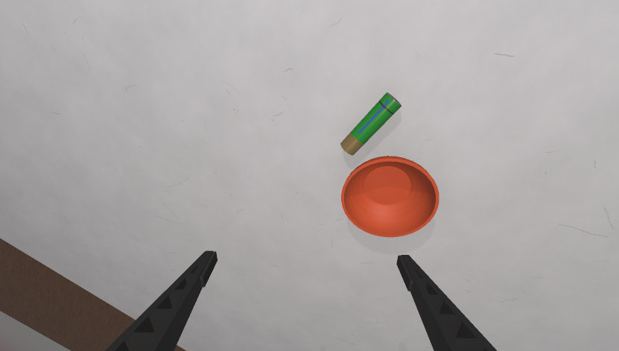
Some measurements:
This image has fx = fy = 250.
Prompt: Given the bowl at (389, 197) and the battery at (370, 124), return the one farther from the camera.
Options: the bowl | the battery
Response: the bowl

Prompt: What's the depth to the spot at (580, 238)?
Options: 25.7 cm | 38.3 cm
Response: 25.7 cm

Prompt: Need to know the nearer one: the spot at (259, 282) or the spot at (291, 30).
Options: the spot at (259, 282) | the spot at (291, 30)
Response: the spot at (291, 30)

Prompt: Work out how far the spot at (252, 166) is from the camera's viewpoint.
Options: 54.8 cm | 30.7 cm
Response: 30.7 cm

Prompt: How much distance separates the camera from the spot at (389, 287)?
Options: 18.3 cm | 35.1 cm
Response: 35.1 cm

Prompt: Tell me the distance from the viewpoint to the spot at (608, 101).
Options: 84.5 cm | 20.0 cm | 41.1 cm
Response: 20.0 cm

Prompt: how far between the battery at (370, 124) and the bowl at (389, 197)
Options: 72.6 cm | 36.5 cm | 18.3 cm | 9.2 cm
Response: 9.2 cm

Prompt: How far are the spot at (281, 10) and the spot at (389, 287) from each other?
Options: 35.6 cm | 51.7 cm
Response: 35.6 cm

